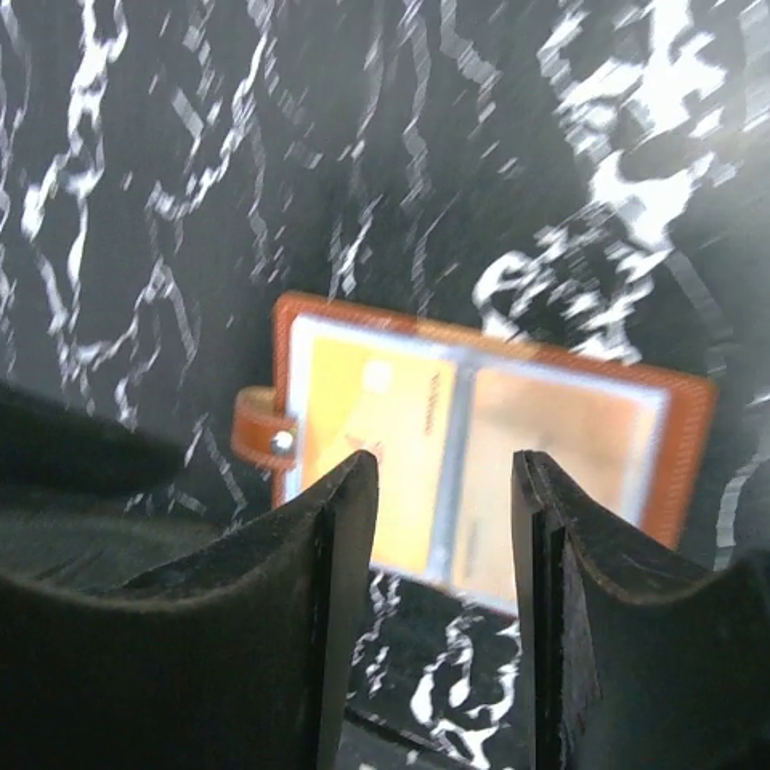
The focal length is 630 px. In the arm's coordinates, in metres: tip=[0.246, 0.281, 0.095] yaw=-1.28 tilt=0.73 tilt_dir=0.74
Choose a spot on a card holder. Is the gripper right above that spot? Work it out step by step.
Card holder: at (441, 400)
Where the gripper would land: (519, 397)
Offset right in the image ≈ -0.028 m
Offset up in the image ≈ -0.003 m
Image right, in the arm's axes = (cos(yaw), sin(yaw)) = (cos(-1.28), sin(-1.28)) = (0.287, -0.958)
Image up, in the arm's axes = (-sin(yaw), cos(yaw)) = (0.958, 0.287)
Move = offset right × image right + offset up × image up = -0.028 × (0.287, -0.958) + (-0.003) × (0.958, 0.287) = (-0.011, 0.026) m
New position = tip + move = (0.246, 0.281) + (-0.011, 0.026) = (0.235, 0.307) m
Distance to move = √((-0.011)² + 0.026²) = 0.028 m
Lined up (within 0.02 m)? 0.028 ≥ 0.02, so no
